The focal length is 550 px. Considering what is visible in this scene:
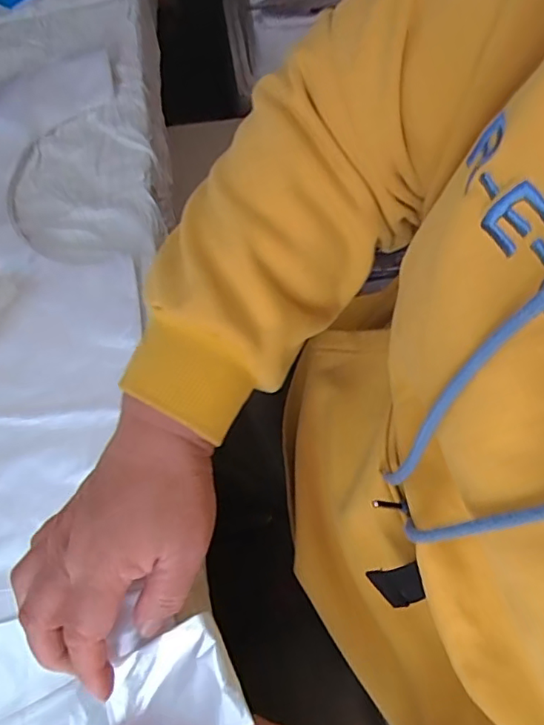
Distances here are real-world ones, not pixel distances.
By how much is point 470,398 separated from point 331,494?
0.173m

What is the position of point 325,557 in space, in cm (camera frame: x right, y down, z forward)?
(3.5, 12.9, 35.0)

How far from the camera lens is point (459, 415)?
0.220m

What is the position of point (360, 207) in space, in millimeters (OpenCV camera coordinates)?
(48, -84, 304)

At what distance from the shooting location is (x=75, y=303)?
43.8 centimetres

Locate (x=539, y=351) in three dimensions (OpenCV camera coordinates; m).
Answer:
(0.097, -0.004, 0.195)

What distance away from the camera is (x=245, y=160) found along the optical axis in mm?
305

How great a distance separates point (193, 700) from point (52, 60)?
578 millimetres

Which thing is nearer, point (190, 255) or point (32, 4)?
point (190, 255)

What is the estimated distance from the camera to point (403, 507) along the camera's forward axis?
0.997 feet

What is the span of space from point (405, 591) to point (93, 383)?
0.848ft

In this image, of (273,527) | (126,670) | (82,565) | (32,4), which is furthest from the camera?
(273,527)

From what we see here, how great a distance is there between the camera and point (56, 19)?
1.967 feet

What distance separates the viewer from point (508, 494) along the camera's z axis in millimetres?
202

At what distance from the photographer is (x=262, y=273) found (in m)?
0.301

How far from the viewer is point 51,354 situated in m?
0.416

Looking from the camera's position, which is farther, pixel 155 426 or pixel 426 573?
pixel 155 426

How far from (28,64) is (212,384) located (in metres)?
0.460

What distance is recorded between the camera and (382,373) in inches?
15.30

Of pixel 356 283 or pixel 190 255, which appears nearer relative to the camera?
pixel 190 255

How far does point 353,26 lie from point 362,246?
10.6cm

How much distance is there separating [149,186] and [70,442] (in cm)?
24.0

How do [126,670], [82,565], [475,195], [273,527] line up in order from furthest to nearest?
[273,527], [126,670], [82,565], [475,195]
